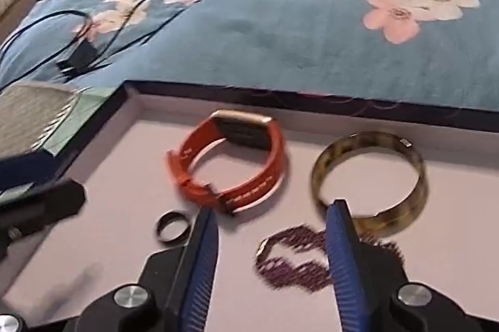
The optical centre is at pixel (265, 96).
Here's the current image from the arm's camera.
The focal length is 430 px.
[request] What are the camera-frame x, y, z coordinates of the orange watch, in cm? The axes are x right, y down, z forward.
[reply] (-0.9, 1.1, 25.4)
